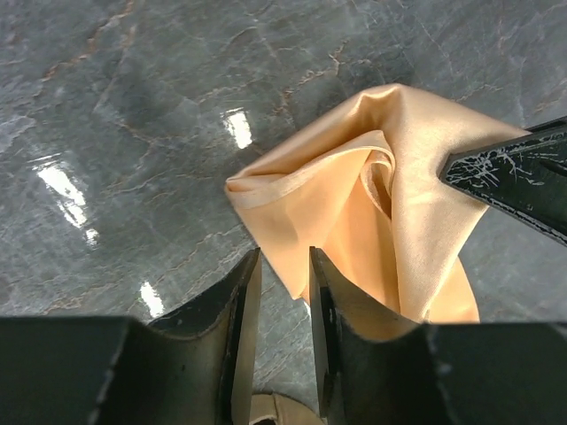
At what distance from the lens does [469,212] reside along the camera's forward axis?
0.157 m

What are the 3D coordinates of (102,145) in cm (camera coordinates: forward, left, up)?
(13.9, 7.5, 2.8)

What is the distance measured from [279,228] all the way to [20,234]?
106 mm

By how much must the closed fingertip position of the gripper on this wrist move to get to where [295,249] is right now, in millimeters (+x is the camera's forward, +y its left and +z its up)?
(18, -5, 2)

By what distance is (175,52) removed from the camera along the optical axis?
13.8 centimetres

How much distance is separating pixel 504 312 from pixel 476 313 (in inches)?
3.74

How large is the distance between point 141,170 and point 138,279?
53 millimetres

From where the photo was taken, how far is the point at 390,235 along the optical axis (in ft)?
0.639

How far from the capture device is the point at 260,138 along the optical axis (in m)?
0.164

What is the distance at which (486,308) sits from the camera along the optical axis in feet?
0.955

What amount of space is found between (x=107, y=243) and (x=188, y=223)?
3.6cm

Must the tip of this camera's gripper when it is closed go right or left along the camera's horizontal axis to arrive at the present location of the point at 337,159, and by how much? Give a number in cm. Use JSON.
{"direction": "right", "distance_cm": 2.2}

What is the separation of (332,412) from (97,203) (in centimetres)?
12.4

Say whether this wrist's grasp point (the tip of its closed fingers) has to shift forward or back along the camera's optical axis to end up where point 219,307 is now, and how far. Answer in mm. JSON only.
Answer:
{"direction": "back", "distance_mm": 64}

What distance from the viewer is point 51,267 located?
148mm

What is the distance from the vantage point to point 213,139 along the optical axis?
156 mm

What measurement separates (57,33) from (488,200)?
0.583 ft

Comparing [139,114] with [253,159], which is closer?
[139,114]

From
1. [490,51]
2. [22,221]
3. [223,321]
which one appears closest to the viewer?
[223,321]

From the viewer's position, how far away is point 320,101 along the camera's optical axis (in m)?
0.169

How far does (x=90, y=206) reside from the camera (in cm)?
14.6

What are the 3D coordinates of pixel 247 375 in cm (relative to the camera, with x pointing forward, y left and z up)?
(10.3, 1.2, -4.8)

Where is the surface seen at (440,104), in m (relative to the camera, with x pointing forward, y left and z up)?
(0.154, -0.068, 0.049)

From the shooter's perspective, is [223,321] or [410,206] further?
[410,206]

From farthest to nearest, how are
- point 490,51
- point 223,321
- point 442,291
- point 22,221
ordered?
point 442,291, point 490,51, point 22,221, point 223,321

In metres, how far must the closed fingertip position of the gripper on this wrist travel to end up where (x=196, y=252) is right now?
0.049

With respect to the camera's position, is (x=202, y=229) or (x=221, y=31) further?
(x=202, y=229)
